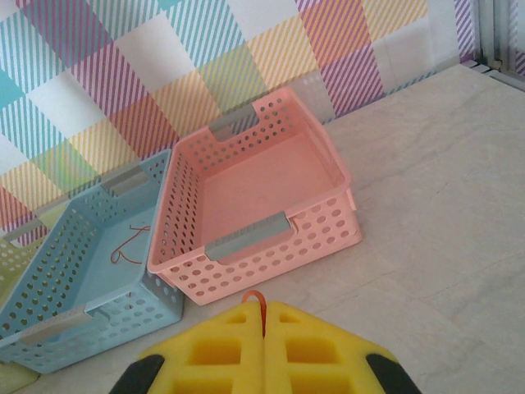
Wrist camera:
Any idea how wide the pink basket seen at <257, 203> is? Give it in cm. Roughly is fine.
Close to 21 cm.

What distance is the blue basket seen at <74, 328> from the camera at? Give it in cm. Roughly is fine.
33 cm or so.

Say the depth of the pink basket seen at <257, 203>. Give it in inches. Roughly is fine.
It's roughly 18 in from the lens.

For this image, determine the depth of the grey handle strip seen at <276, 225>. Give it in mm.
About 278 mm.

